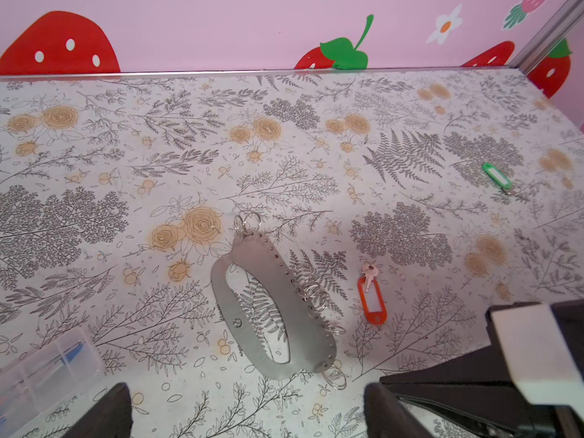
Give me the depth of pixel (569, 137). approx. 60.6 cm
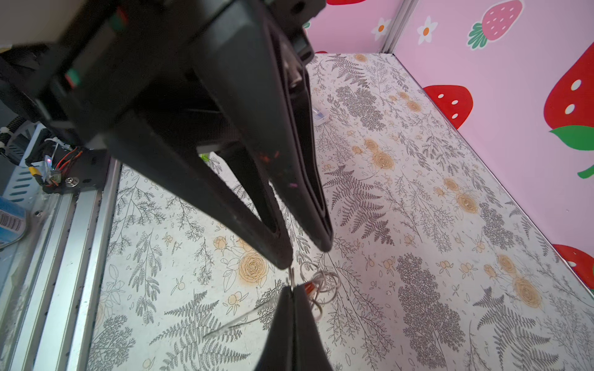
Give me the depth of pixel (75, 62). approx. 6.2 cm
